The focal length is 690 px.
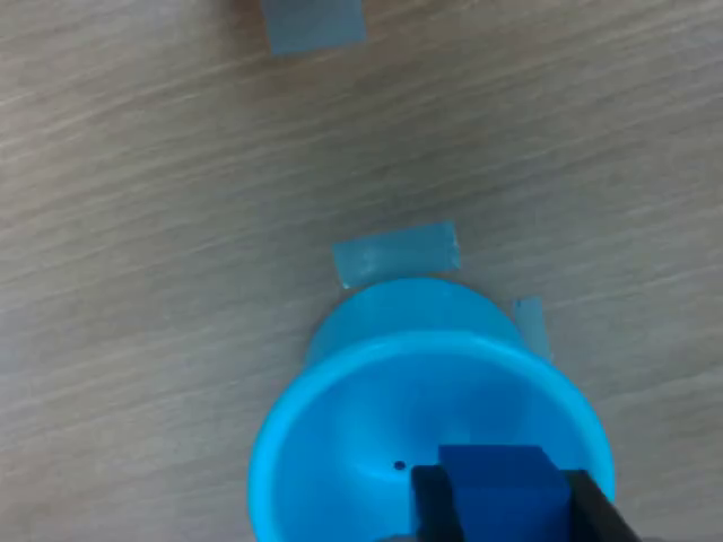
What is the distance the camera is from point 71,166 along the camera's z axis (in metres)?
0.24

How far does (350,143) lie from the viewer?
235 mm

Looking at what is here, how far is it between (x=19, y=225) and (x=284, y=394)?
12.8 centimetres

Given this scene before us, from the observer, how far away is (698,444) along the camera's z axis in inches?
10.51

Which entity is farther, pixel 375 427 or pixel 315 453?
pixel 375 427

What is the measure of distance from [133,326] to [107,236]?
35 millimetres

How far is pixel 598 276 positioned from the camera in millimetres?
247

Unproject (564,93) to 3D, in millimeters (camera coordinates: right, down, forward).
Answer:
(67, -59, 228)

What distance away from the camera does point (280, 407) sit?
0.18 meters

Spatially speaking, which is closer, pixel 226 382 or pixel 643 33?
pixel 643 33

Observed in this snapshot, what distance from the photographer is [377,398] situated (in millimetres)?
257

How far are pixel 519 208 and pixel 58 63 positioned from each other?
0.531 feet

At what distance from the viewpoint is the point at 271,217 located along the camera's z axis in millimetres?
244

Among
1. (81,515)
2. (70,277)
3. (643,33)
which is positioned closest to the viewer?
(643,33)

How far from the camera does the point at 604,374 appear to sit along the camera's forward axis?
25.9 centimetres

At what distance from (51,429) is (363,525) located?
12.8 cm

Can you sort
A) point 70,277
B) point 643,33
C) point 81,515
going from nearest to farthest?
point 643,33, point 70,277, point 81,515

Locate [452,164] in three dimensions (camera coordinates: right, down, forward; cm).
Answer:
(3.1, -3.7, 23.6)

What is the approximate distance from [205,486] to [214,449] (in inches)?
0.67

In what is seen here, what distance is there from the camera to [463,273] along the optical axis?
0.815ft

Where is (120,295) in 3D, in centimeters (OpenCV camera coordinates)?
(-8.8, 0.8, 25.4)

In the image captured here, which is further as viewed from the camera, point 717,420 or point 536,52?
point 717,420

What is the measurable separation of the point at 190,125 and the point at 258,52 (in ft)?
0.11
